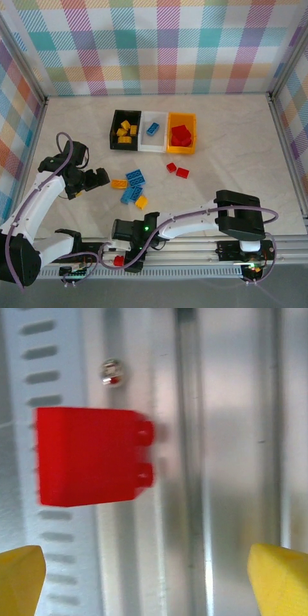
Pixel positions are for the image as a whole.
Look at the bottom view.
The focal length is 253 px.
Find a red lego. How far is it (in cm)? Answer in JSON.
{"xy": [90, 456], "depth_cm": 8.7}
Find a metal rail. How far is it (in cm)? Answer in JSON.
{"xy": [228, 437], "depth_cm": 9.8}
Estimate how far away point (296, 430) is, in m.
0.093
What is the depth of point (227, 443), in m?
0.099
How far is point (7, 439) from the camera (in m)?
0.125
